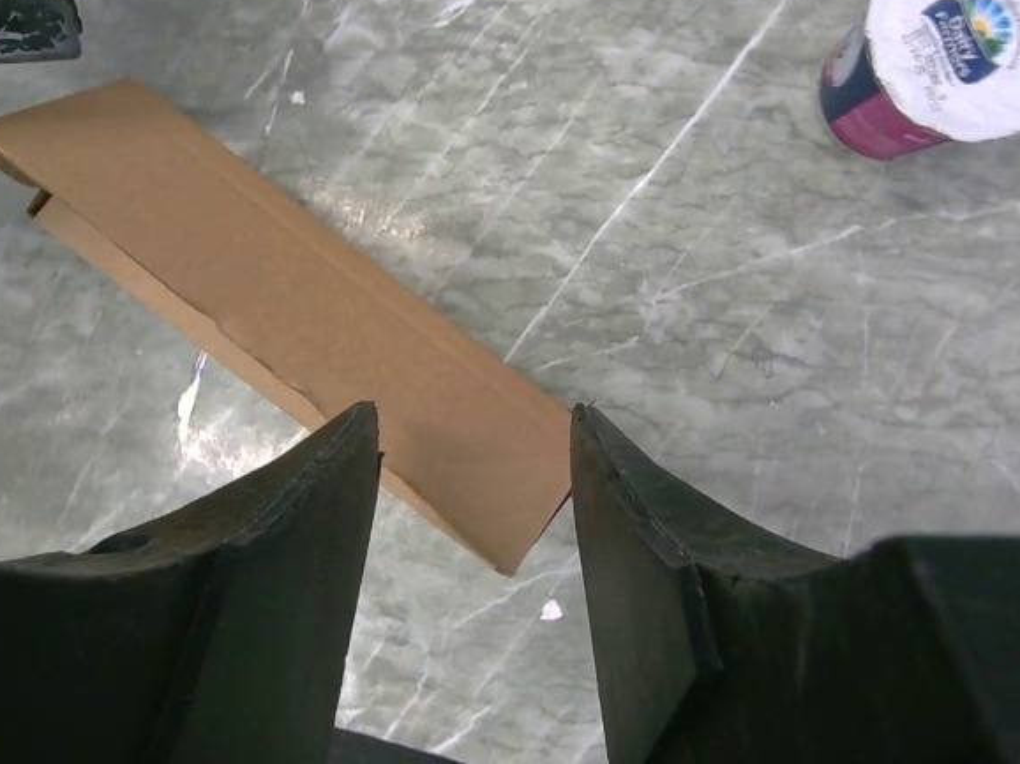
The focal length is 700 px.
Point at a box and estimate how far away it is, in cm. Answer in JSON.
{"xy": [140, 189], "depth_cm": 18.1}
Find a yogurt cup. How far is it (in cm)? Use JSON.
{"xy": [945, 62], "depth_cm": 23.1}
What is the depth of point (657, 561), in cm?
6.9
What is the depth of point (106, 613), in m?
0.048
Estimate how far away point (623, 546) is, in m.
0.086
